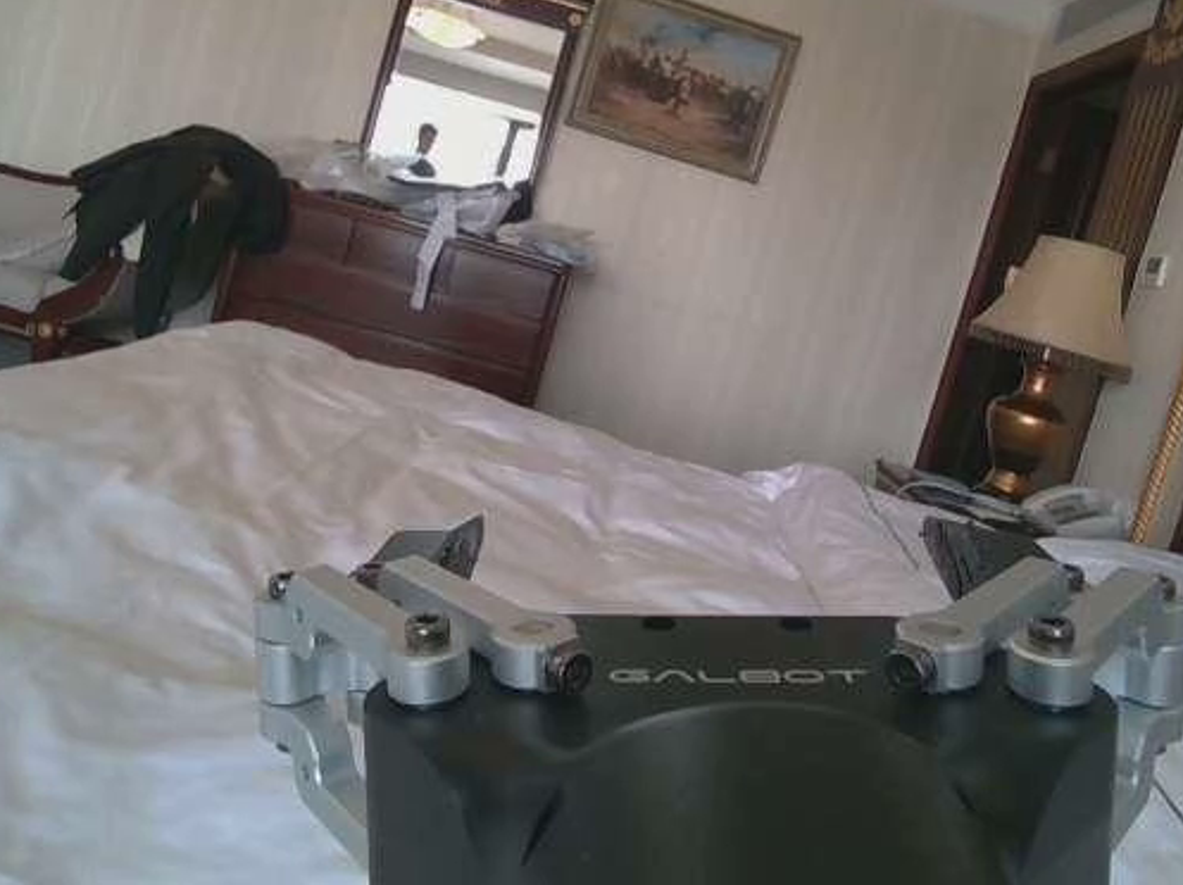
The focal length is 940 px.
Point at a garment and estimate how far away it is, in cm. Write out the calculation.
Location: (203, 193)
Edges: (121, 150), (211, 282)
Size in pixels = sqrt((211 - 121)^2 + (282 - 150)^2) = 160 px
True size ≈ 50.4 cm
Distance from the camera = focal length * true size / size in pixels = 940 * 50.4 / 160 = 296.1 cm
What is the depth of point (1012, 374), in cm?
373.7
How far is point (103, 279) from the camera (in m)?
2.96
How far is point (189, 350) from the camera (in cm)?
148.0
